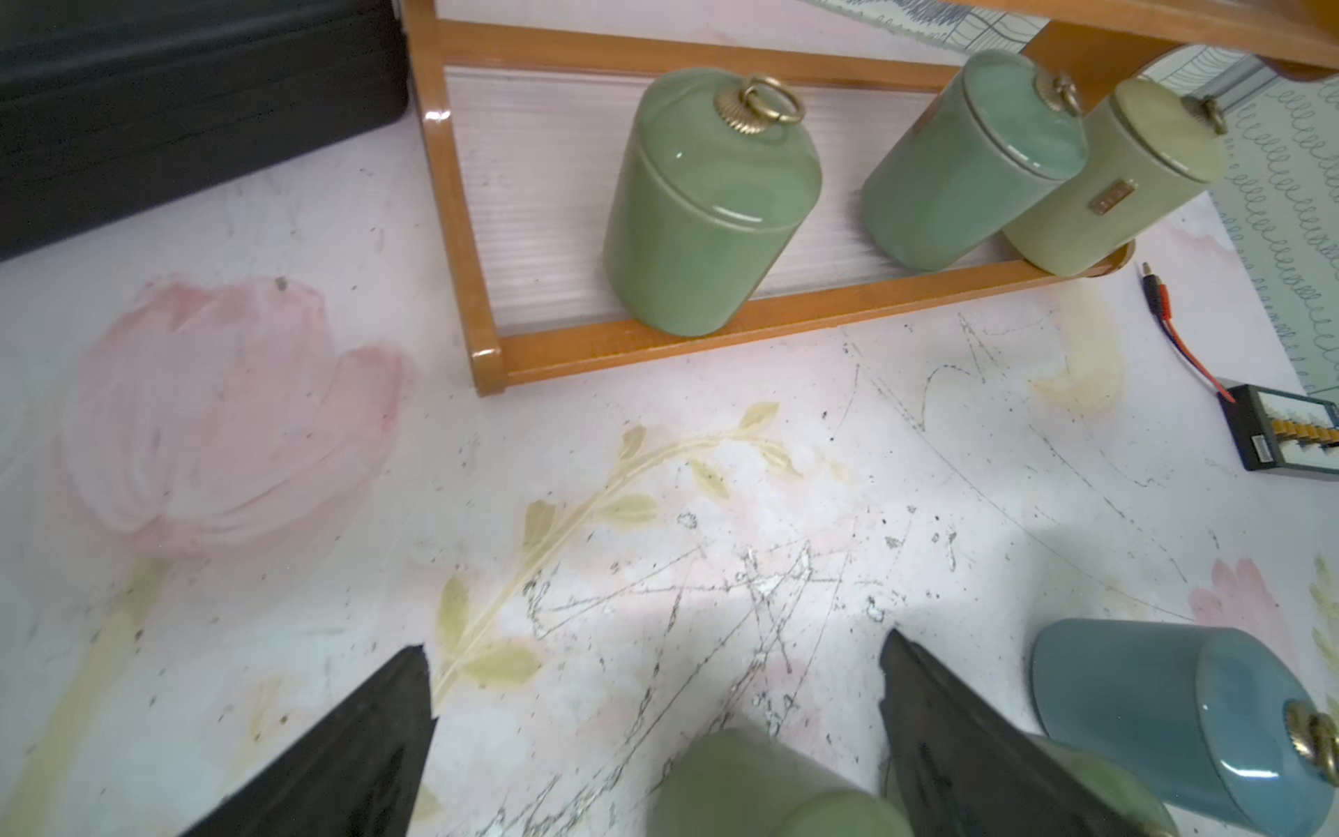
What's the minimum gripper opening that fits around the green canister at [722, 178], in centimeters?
7 cm.
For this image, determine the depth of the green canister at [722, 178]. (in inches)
6 in.
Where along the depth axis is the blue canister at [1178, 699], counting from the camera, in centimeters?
20 cm.
